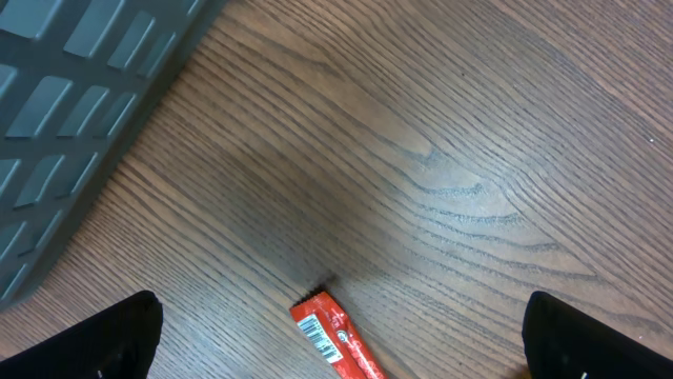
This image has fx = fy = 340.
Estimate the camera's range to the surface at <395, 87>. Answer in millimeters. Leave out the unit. 215
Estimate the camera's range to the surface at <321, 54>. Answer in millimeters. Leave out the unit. 214
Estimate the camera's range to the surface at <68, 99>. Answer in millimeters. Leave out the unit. 140
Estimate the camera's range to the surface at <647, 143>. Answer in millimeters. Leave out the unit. 212
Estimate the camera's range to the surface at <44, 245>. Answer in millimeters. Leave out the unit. 199
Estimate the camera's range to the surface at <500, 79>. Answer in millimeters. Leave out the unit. 212
